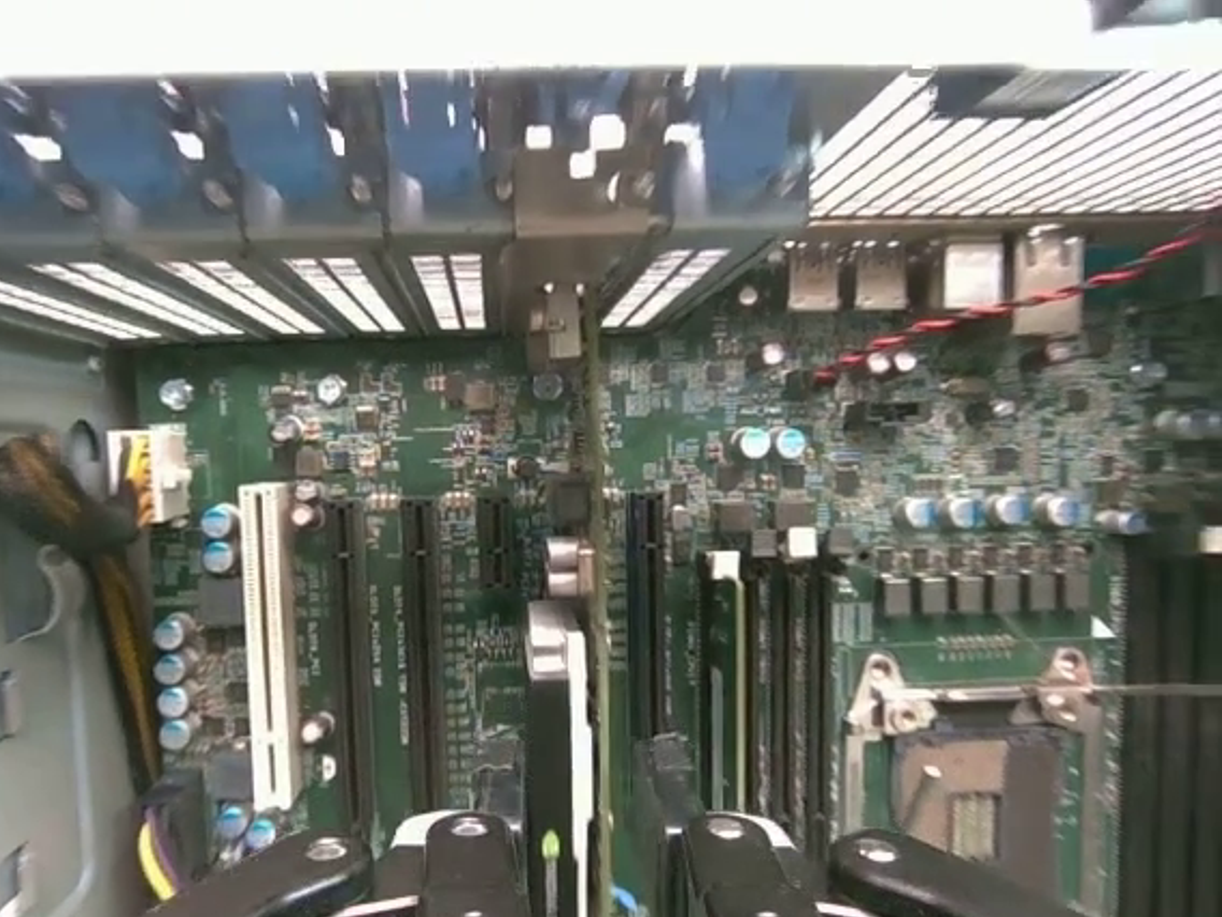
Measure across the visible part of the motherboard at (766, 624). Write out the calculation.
Physical size ≈ 27.2 cm
Edges: (161, 692), (1125, 585)
Size in pixels = √((1125 - 161)² + (692 - 585)²) = 970 px
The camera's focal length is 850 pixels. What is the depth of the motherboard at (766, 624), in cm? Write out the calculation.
Distance = focal length × physical size / size in pixels = 850 × 27.2 / 970 = 23.8 cm
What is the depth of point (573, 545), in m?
0.174
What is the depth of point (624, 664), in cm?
23.5
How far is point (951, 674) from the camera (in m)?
0.241
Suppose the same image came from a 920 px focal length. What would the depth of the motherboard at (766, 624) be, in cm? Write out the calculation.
Distance = focal length × physical size / size in pixels = 920 × 27.2 / 970 = 25.8 cm
